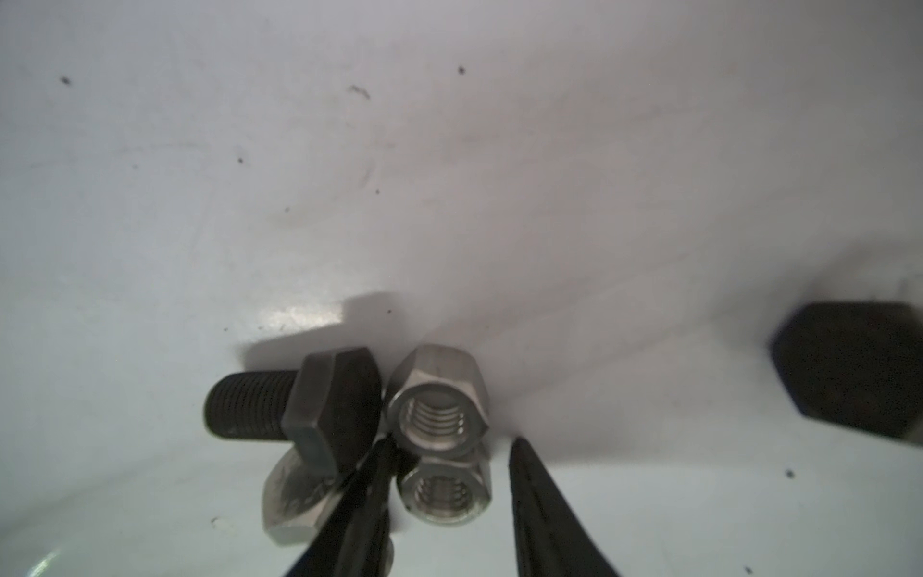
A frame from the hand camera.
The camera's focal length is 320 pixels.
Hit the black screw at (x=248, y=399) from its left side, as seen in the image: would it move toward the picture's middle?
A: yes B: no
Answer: A: yes
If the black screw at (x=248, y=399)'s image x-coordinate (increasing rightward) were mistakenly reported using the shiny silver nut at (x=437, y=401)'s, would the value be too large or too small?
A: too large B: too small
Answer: A: too large
